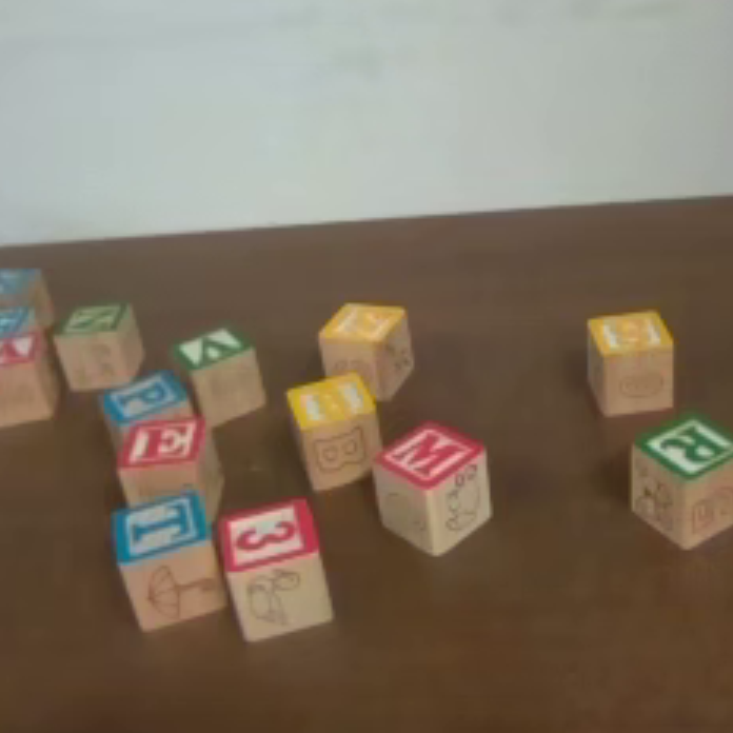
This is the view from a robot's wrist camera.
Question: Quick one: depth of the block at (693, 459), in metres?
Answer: About 0.35 m from the camera.

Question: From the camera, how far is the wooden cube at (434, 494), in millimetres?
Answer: That's 352 mm.

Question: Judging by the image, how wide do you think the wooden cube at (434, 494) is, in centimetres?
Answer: Best guess: 5 cm.

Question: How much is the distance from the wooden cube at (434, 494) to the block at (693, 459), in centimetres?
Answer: approx 9 cm

